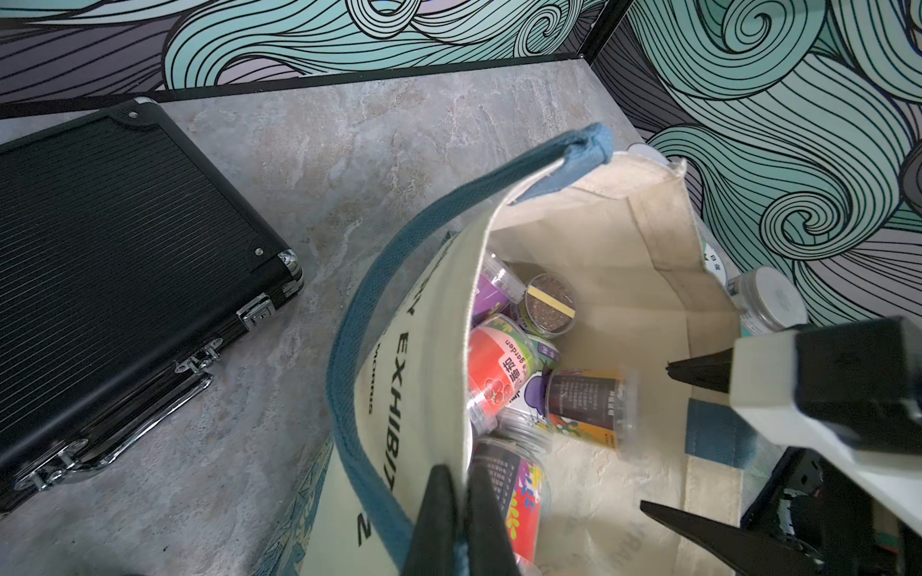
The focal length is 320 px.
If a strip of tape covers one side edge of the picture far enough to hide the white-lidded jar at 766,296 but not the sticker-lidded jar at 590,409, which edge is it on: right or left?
right
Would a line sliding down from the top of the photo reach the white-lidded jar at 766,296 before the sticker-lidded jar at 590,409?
yes
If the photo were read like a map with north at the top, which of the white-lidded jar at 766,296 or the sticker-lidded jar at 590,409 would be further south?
the sticker-lidded jar
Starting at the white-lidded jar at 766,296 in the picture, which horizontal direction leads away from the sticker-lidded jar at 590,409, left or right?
right
